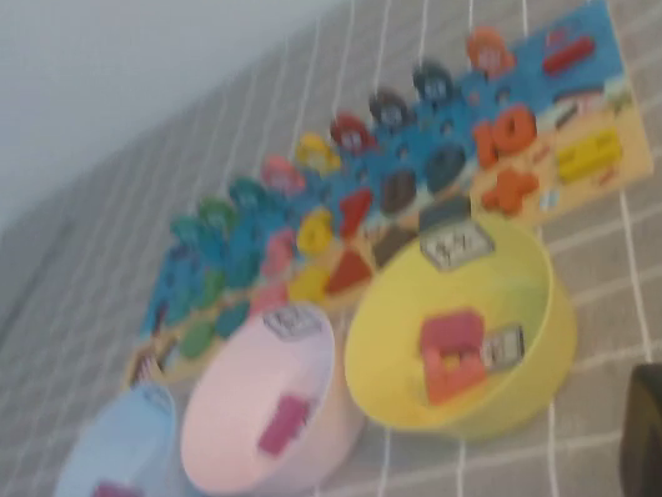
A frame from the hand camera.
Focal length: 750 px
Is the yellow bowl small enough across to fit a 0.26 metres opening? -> Yes.
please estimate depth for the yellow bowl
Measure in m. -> 0.311
